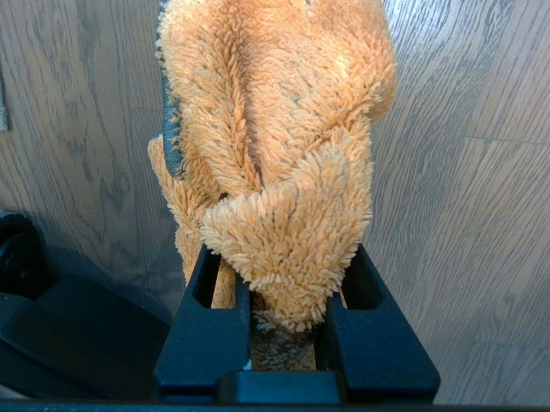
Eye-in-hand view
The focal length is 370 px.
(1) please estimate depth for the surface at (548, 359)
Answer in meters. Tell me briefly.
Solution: The surface at (548, 359) lies at roughly 0.607 m from the camera.
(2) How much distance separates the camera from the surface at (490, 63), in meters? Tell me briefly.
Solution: The surface at (490, 63) has a depth from the camera of 0.407 m.
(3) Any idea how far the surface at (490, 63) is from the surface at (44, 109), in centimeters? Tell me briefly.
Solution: Going straight from the surface at (490, 63) to the surface at (44, 109) covers 50.9 cm.
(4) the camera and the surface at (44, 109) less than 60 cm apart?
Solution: yep
